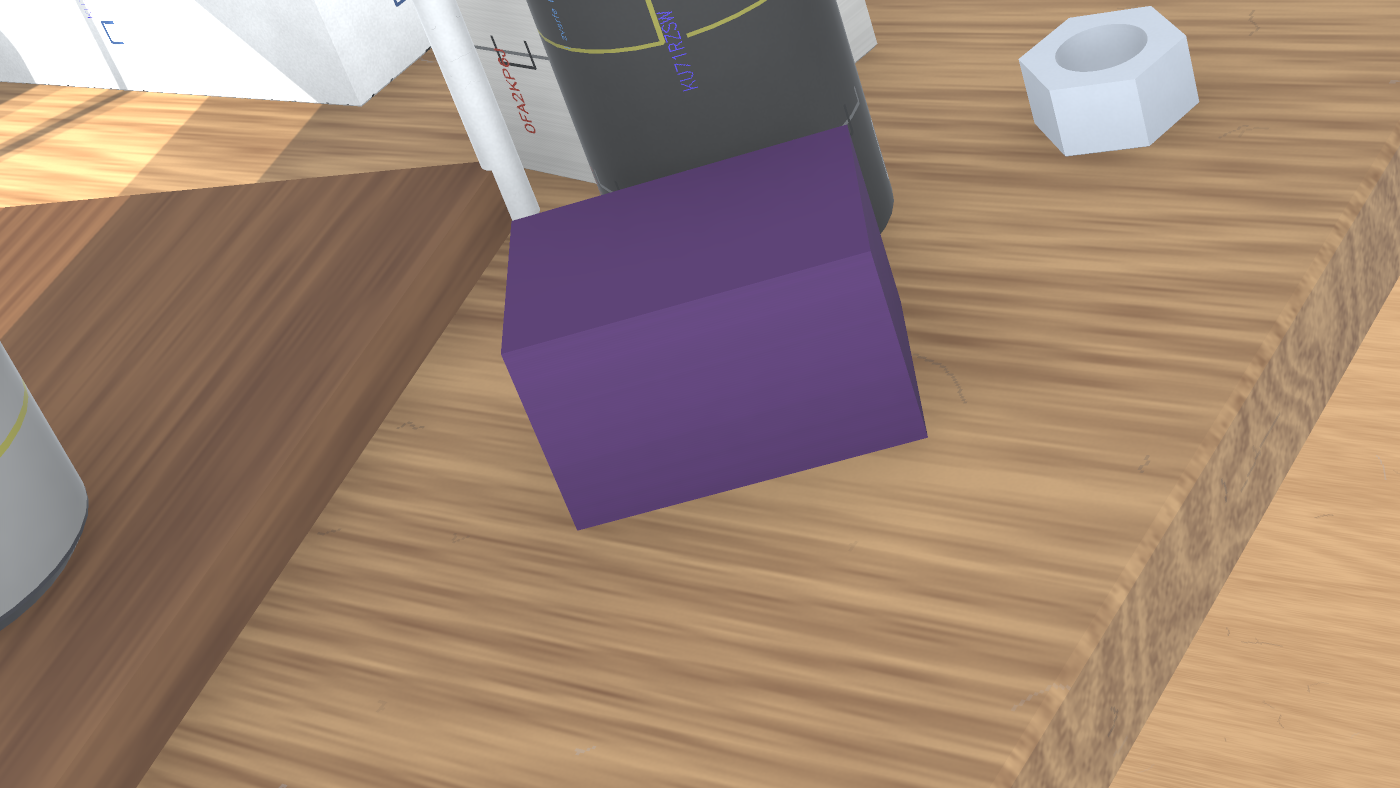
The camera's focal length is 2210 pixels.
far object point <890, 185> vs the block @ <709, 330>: Point <890, 185>.
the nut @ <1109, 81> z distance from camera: 18.5 inches.
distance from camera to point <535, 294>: 16.4 inches.
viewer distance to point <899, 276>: 18.3 inches.
